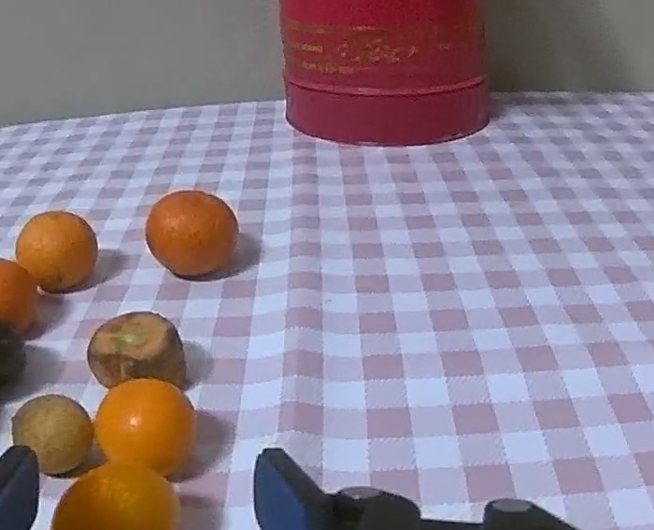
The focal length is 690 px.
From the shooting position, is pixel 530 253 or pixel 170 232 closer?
pixel 170 232

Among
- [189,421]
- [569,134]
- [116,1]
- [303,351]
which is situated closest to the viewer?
[189,421]

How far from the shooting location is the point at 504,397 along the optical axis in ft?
0.781

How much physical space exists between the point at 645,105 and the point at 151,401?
0.498 metres

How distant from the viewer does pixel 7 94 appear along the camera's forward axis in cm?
58.5

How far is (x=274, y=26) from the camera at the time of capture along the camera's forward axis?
22.22 inches

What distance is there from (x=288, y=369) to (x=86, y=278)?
125 millimetres

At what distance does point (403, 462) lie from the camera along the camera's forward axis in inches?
8.40

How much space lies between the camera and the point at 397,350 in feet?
0.868

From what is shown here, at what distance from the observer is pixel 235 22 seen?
56.3 cm

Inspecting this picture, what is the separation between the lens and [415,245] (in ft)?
1.108

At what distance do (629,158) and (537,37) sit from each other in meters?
0.182

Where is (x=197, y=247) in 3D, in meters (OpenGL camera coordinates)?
(-0.057, 0.008, -0.303)

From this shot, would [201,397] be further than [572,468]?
Yes

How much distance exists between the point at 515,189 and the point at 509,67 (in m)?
0.232

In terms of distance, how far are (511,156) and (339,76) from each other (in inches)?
4.85

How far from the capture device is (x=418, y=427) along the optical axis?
22.7cm

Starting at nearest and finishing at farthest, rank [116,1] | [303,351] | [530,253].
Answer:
1. [303,351]
2. [530,253]
3. [116,1]

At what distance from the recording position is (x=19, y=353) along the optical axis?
0.781 ft

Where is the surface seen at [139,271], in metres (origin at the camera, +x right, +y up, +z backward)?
(-0.089, -0.003, -0.326)

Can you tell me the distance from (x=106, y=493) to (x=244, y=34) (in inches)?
18.87

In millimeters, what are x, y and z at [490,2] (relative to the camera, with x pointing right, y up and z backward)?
(149, 220, -556)

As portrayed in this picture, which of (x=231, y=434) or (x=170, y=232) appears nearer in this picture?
(x=231, y=434)
